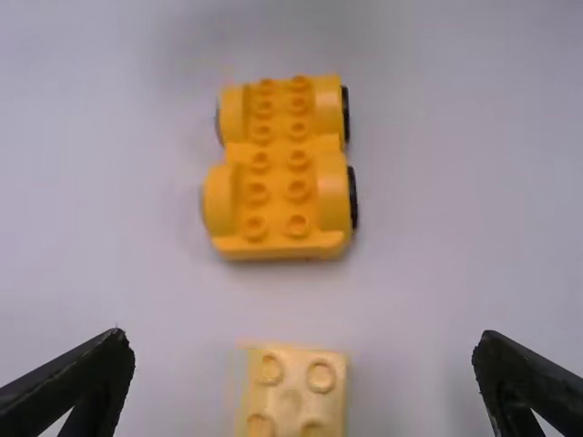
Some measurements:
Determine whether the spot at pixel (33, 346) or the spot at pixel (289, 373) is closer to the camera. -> the spot at pixel (289, 373)
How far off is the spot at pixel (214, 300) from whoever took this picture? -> about 5.7 inches
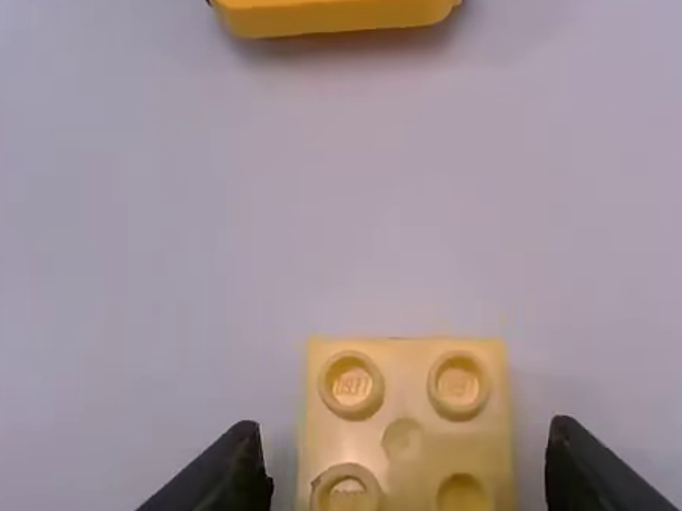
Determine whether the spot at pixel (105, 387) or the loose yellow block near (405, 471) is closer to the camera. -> the loose yellow block near (405, 471)
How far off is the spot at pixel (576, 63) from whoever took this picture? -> about 5.3 inches
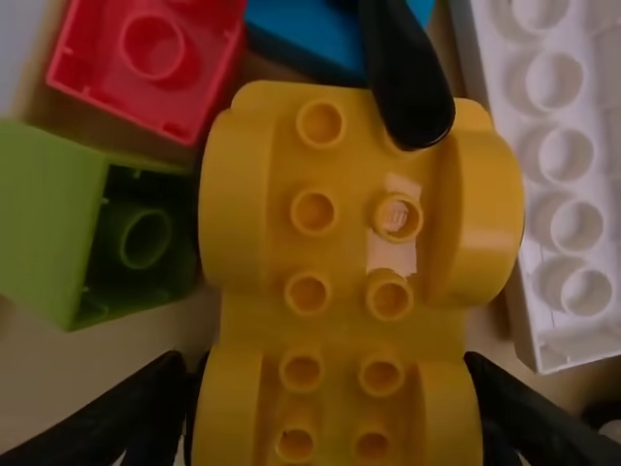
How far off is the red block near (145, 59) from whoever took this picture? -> about 3.2 inches
